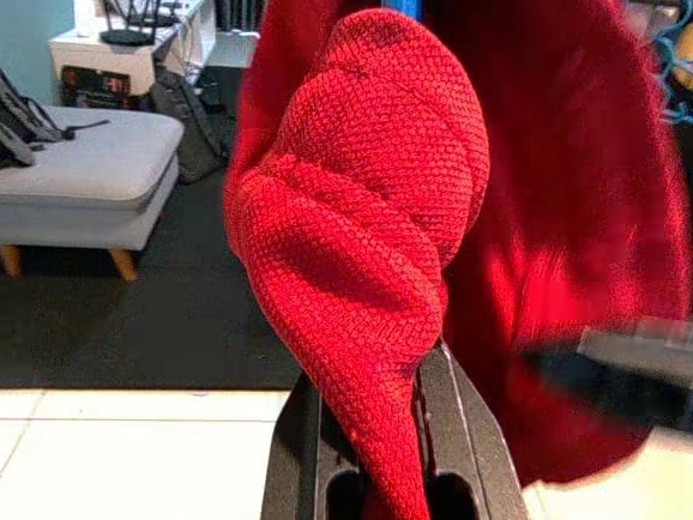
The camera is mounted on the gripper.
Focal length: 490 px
Camera-to-pixel <420, 410> range (cm)? Answer in a sentence.
The depth is 7.3cm.
Check: pixel <326, 174> nearer than 12cm to camera? Write 1 for yes and 0 for no.
1
Can you tell if pixel <415, 451> is more than 10cm away from the camera? Write 1 for yes and 0 for no.
0
Roughly how far is pixel <326, 174> from pixel <345, 458> in the actual scene (cm)? Tell me briefly.
Best guess: 4.1cm.
How far is pixel <356, 125> from me, looking through this camera (cm)? Answer in a sentence.
It's about 7.4cm away.
